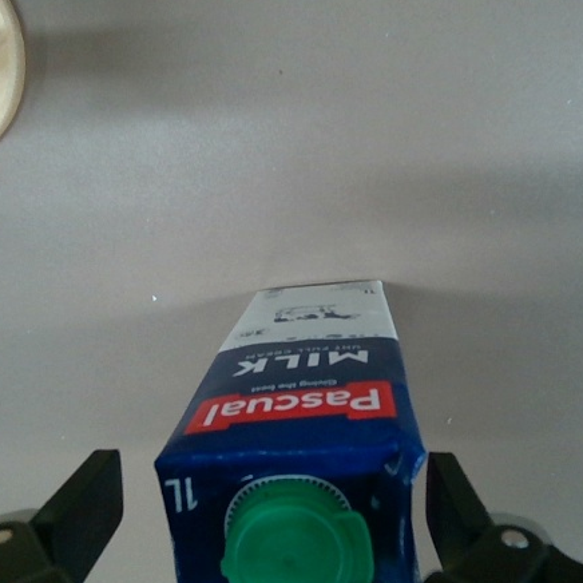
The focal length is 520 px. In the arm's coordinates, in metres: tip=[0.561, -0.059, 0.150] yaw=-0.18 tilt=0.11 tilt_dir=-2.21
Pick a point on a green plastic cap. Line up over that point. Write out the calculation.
Green plastic cap: at (297, 547)
Going straight down, the gripper lands at: (273, 482)
Error right in the picture ≈ 0.010 m
Error up in the picture ≈ 0.011 m, ignoring height (the point only appears below the landing spot because of the viewpoint)
Picture right, in the arm's axes = (cos(yaw), sin(yaw)) = (cos(-0.18), sin(-0.18)) = (0.984, -0.179)
Picture up, in the arm's axes = (-sin(yaw), cos(yaw)) = (0.179, 0.984)
Move = error right × picture right + error up × picture up = 0.010 × (0.984, -0.179) + 0.011 × (0.179, 0.984) = (0.012, 0.009) m
New position = tip + move = (0.561, -0.059) + (0.012, 0.009) = (0.573, -0.050) m
Distance to move = √(0.012² + 0.009²) = 0.015 m
Lined up before the move (within 0.02 m)? 0.015 < 0.02, so yes
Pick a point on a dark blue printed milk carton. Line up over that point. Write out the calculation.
Dark blue printed milk carton: at (289, 464)
Going straight down, the gripper lands at: (273, 482)
Error right in the picture ≈ 0.008 m
Error up in the picture ≈ 0.027 m
Picture right, in the arm's axes = (cos(yaw), sin(yaw)) = (cos(-0.18), sin(-0.18)) = (0.984, -0.179)
Picture up, in the arm's axes = (-sin(yaw), cos(yaw)) = (0.179, 0.984)
Move = error right × picture right + error up × picture up = 0.008 × (0.984, -0.179) + 0.027 × (0.179, 0.984) = (0.013, 0.025) m
New position = tip + move = (0.561, -0.059) + (0.013, 0.025) = (0.574, -0.034) m
Distance to move = √(0.013² + 0.025²) = 0.028 m
Lined up before the move (within 0.02 m)? 0.028 ≥ 0.02, so no
